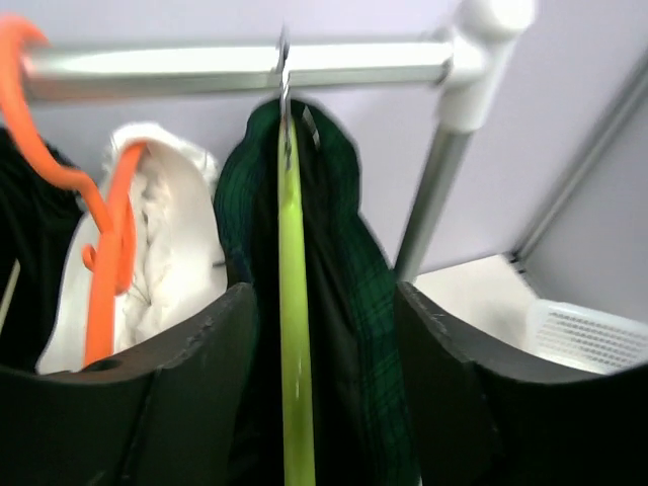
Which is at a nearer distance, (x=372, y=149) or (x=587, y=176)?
(x=372, y=149)

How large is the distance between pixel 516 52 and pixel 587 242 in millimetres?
431

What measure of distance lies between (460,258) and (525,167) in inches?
8.93

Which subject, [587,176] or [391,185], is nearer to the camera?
[391,185]

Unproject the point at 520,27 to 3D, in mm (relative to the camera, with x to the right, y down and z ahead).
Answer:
(83, -89, 165)

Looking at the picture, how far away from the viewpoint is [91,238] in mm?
207

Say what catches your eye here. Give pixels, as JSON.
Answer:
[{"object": "hanger", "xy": [292, 305]}, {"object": "skirt", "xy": [349, 294]}]

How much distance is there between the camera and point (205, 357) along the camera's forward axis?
0.310 feet

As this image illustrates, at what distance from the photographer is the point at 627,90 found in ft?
1.993

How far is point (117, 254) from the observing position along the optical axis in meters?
0.185

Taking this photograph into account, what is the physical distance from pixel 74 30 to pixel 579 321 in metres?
0.778

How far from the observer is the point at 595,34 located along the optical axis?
518 mm

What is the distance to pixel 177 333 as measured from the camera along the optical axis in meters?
0.096

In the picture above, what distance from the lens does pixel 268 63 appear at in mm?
155

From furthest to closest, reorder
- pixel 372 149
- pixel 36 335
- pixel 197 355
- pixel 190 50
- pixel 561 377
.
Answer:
1. pixel 372 149
2. pixel 36 335
3. pixel 190 50
4. pixel 197 355
5. pixel 561 377

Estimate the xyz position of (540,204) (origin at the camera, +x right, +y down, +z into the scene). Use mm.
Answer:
(430, -69, 780)

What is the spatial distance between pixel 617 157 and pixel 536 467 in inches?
30.52

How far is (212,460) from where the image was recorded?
0.100 meters
